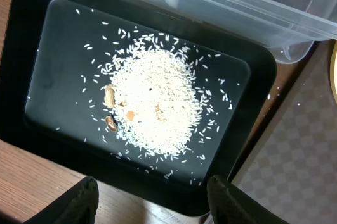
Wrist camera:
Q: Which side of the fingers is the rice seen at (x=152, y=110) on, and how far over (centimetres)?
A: right by 0.3
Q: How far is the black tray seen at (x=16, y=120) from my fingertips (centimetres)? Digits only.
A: 24.6
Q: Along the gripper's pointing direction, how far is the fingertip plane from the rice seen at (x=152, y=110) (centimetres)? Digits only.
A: 15.0
